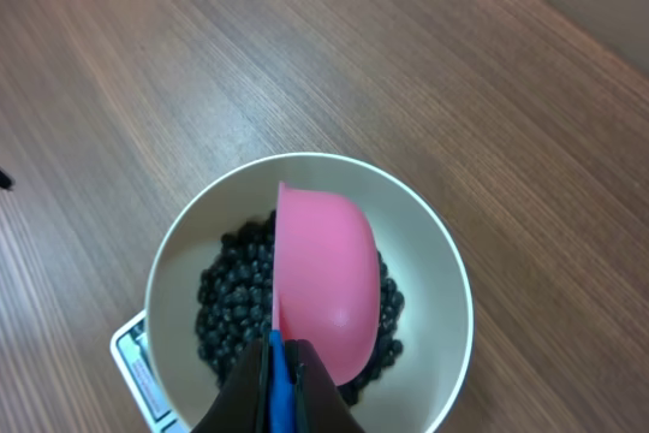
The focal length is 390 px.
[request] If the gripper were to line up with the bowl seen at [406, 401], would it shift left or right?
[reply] Hmm, right.
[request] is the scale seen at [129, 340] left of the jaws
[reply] yep
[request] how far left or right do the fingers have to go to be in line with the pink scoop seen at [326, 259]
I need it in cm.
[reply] Looks like 1.4 cm right.
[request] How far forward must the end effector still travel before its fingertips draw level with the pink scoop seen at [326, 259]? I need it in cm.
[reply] Around 3.5 cm to go.
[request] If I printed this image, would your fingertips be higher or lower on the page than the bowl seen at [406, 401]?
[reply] The fingertips are higher in the image.
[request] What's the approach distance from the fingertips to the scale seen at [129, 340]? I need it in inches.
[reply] Close to 6.1 in.
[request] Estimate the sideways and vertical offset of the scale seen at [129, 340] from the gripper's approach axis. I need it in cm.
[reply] You'd move 11.6 cm left and 13.7 cm down.
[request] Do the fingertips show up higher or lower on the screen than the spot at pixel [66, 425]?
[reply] In the image, the fingertips appear higher than the spot at pixel [66, 425].
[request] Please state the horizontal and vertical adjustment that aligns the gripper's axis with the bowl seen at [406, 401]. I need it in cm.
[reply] Move 6.8 cm right and 10.7 cm down.
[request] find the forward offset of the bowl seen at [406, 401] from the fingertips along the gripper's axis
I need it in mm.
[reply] Close to 78 mm.
